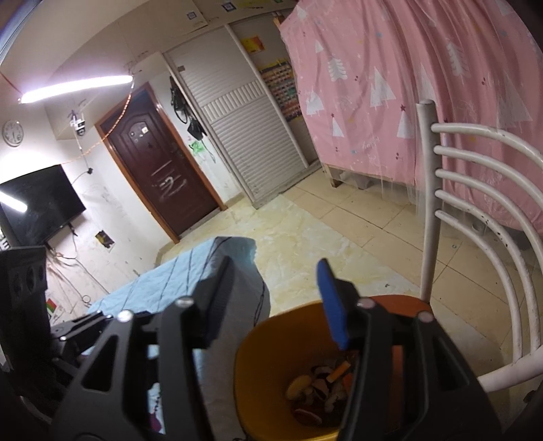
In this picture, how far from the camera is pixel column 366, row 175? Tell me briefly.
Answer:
Seen from the camera, pixel column 366, row 175 lies at a depth of 133.7 centimeters.
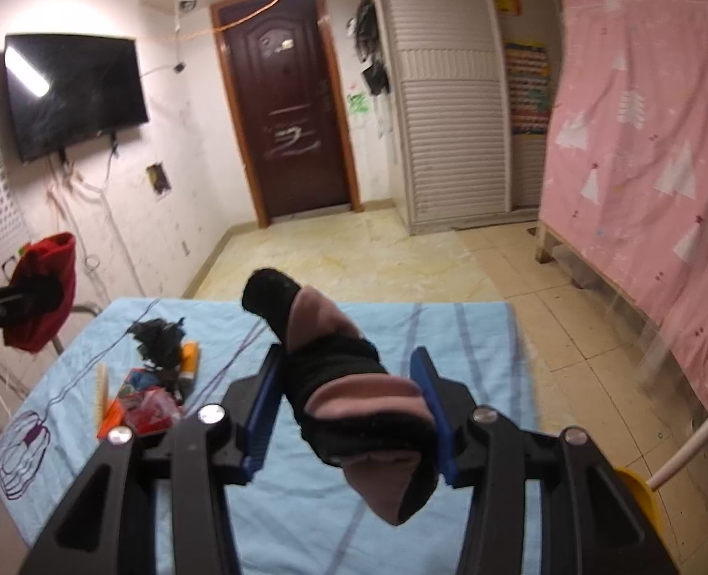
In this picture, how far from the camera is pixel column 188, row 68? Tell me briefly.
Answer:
Seen from the camera, pixel column 188, row 68 lies at a depth of 184.3 centimeters.
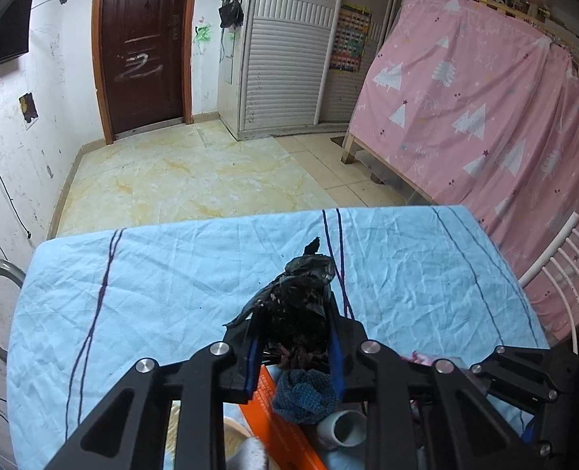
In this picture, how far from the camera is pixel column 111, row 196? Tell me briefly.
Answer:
Seen from the camera, pixel column 111, row 196 lies at a depth of 130.4 centimeters.
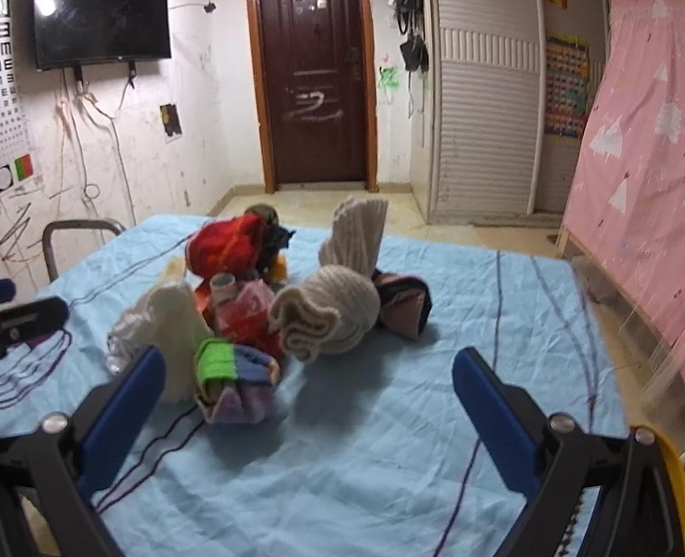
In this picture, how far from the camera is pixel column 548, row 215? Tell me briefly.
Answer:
Seen from the camera, pixel column 548, row 215 lies at a depth of 208.7 centimeters.
